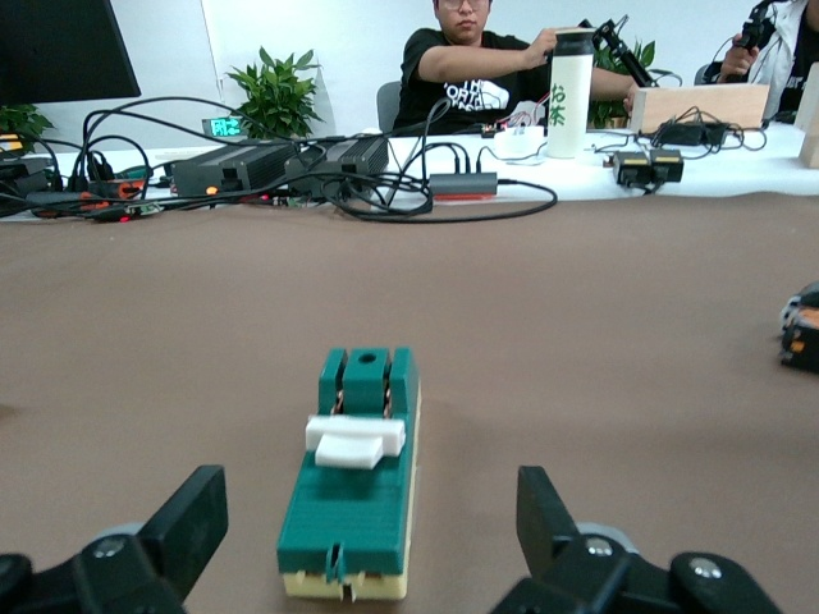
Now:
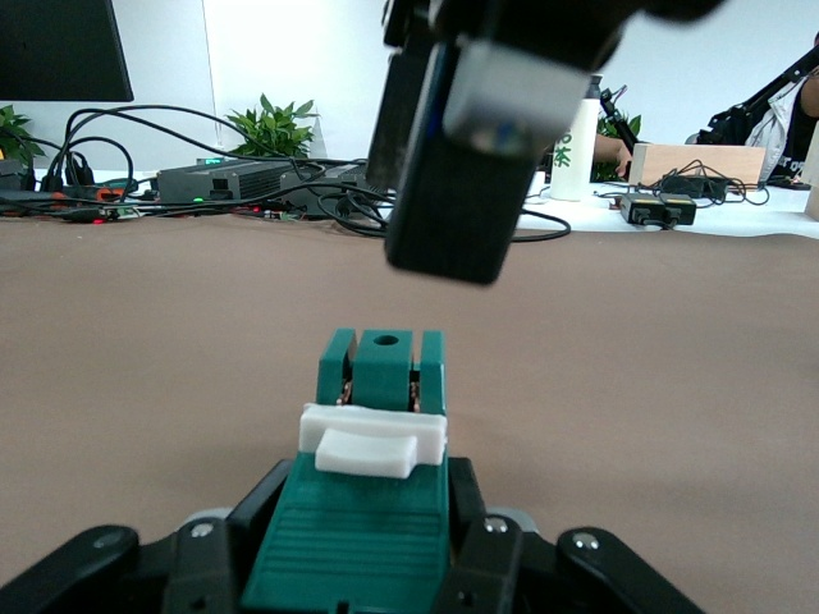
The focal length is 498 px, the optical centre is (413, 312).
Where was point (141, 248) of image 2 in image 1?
[167, 248]
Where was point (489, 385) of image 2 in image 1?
[460, 372]
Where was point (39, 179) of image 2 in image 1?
[64, 175]
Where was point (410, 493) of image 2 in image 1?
[381, 473]
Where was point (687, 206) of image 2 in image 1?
[674, 164]
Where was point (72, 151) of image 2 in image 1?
[91, 150]
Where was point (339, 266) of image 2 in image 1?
[342, 257]
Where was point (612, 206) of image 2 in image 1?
[605, 163]
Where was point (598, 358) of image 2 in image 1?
[554, 342]
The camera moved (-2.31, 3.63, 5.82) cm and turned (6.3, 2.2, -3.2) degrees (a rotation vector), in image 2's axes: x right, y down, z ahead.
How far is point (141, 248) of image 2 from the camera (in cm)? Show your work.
Match in image 1: (167, 248)
Lens distortion: small
With the camera's turn undone = (167, 248) rotated by (-6.3, -2.2, 3.2) degrees = (148, 288)
Parallax in y = 288 − 248 = 40 px
Pixels from centre = 288 − 312 = -24 px
Depth = (focal length × move down − pixels from centre × move ahead) / parallax = (498 × 3.63 − (-24) × 5.82) / 40 = (1807.74 − (-139.68)) / 40 = 1947.42 / 40 = 48.7 cm
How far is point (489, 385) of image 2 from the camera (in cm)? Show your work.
Match in image 1: (460, 372)
Lens distortion: small
With the camera's turn undone = (460, 372) rotated by (-6.3, -2.2, 3.2) degrees = (436, 430)
Parallax in x = 436 − 489 = -53 px
Pixels from centre = 436 − 413 = 23 px
Depth = (focal length × move right − pixels from centre × move ahead) / parallax = (498 × (-2.31) − 23 × 5.82) / (-53) = (-1150.38 − 133.86) / (-53) = -1284.24 / (-53) = 24.2 cm
